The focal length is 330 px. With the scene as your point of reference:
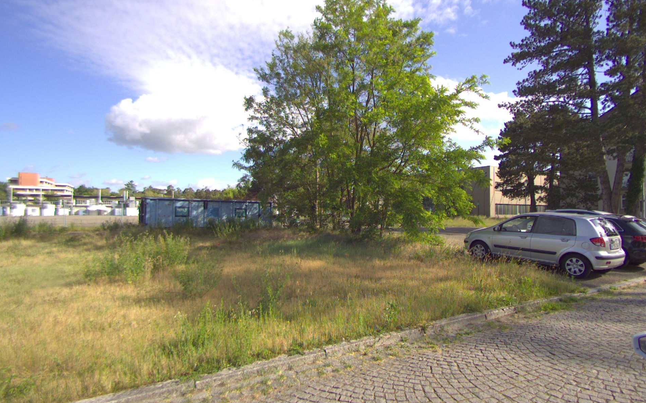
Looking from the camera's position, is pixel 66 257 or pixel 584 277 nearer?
pixel 584 277

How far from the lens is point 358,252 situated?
10019 millimetres

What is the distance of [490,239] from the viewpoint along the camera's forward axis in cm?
966

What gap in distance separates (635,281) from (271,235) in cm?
1092

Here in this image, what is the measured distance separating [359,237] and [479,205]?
60.0 m

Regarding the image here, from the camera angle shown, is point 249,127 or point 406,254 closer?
point 406,254

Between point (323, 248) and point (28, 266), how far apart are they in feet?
25.1

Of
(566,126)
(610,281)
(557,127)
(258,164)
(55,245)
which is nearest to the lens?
(610,281)

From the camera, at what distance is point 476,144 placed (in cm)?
1199

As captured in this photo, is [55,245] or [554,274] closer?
[554,274]

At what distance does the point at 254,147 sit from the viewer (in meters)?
15.0

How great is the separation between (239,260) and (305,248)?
2461 mm

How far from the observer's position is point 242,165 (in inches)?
677

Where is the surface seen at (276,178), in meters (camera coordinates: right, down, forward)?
(-2.12, -1.00, 15.30)

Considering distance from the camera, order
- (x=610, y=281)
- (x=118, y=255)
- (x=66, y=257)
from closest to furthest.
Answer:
(x=118, y=255) → (x=610, y=281) → (x=66, y=257)

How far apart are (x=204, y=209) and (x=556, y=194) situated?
4647 cm

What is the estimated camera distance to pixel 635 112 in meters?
20.1

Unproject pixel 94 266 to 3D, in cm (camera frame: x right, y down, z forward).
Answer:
(-540, 149, 790)

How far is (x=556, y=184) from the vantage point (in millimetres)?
46376

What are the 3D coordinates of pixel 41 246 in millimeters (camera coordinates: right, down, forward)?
(-9311, 1423, 11056)

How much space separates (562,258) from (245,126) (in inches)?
567

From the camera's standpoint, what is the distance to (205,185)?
1854cm

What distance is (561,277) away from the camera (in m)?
6.90
